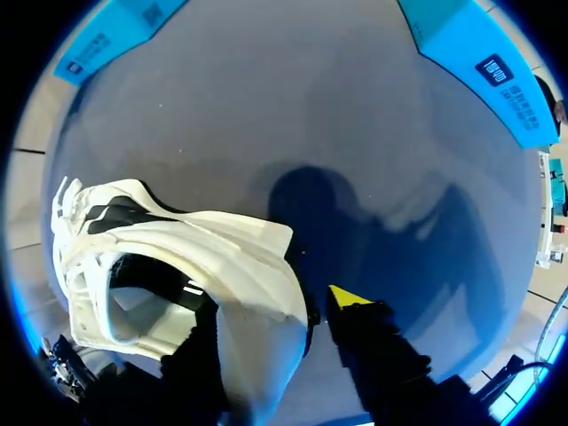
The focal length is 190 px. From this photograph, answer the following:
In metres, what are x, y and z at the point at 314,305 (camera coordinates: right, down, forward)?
(0.016, 0.076, 0.150)

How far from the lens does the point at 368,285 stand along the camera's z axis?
0.151 m

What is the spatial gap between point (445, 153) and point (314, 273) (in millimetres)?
183

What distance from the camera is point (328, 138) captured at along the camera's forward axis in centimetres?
13.9

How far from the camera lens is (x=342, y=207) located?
0.473ft

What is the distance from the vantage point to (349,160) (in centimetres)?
14.1

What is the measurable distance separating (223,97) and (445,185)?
233 millimetres

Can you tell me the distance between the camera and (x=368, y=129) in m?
0.140

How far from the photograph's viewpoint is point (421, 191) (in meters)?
0.145

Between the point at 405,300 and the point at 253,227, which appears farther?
the point at 405,300

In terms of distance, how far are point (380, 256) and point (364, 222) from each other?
35 millimetres

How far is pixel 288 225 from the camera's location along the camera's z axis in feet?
0.474

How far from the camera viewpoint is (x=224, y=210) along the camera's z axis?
0.141 m

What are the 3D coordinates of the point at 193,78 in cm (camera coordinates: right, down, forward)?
(-10.5, -14.4, 13.0)

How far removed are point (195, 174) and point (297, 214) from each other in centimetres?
9.3
